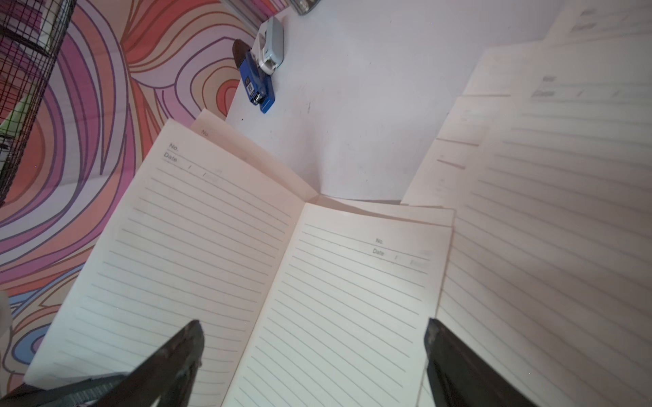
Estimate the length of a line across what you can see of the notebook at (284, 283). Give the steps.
Physical size: about 25.0 cm
Edges: (96, 244), (434, 314)
Apparent size = sqrt((434 - 96)^2 + (314 - 244)^2) = 345 px
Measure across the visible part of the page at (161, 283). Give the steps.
Physical size: about 15.2 cm
Edges: (94, 248), (250, 331)
Apparent size = sqrt((250 - 94)^2 + (331 - 248)^2) = 177 px
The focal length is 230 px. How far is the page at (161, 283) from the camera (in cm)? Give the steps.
Distance from the camera = focal length * physical size / apparent size = 230 * 15.2 / 177 = 19.8 cm
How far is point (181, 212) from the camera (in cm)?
19.3
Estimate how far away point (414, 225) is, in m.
0.174
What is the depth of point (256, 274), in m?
0.236
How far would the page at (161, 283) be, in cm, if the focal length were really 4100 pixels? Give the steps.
Distance from the camera = focal length * physical size / apparent size = 4100 * 15.2 / 177 = 352.1 cm
